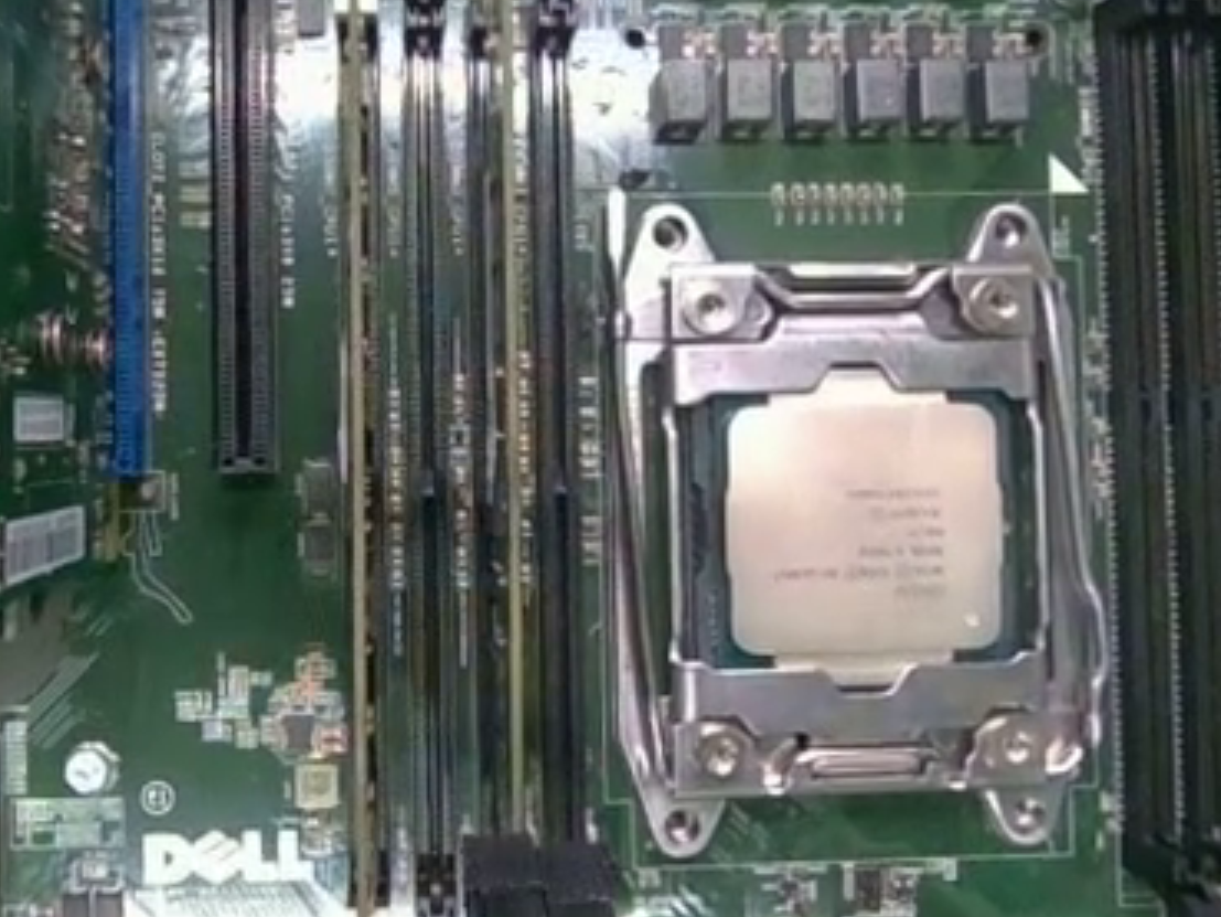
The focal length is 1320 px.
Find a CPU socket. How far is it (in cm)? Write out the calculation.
Pixel: (852, 600)
Opposite edges: (857, 266), (857, 792)
Apparent size = 792 − 266 = 526 px
Actual size ≈ 8.3 cm
Depth = focal length × actual size ÷ apparent size = 1320 × 8.3 ÷ 526 = 20.8 cm
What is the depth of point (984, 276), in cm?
20.9
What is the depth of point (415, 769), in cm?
20.4
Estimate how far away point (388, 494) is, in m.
0.206
